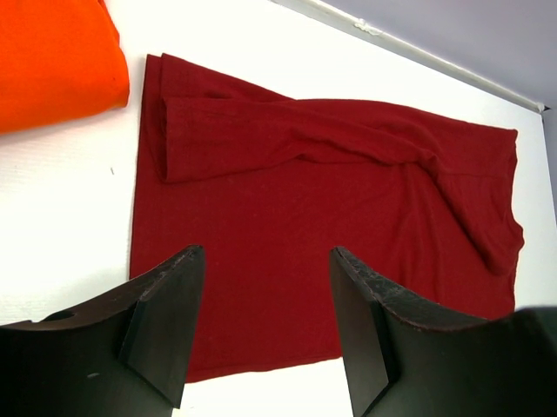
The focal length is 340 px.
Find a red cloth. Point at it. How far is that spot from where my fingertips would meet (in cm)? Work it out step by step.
Where the fingertips would meet: pixel (267, 250), depth ~ 14.9 cm
Red cloth: pixel (254, 174), depth ~ 37.2 cm
Ahead = object depth - fingertip depth = 37.2 - 14.9 = 22.3 cm
Right of the fingertips ~ -2.3 cm
Down from the fingertips ~ -5.9 cm
Distance = sqrt(ahead**2 + right**2 + down**2) = sqrt(22.3**2 + (-2.3)**2 + (-5.9)**2) = 23.2 cm
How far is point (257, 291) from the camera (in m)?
0.35
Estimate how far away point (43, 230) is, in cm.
27.3
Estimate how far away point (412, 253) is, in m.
0.47
